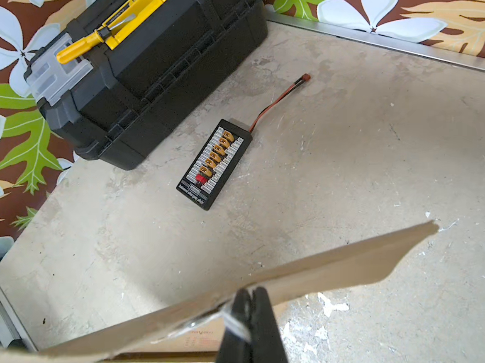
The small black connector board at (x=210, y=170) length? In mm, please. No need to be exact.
140
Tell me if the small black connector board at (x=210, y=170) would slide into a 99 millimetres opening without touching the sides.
Yes.
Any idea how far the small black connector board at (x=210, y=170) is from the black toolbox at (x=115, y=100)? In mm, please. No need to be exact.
180
